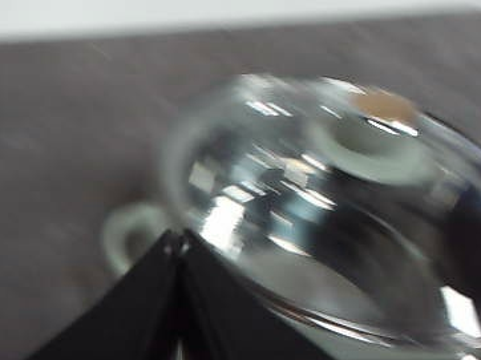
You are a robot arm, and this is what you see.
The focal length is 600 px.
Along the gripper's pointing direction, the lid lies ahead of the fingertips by 30 cm.
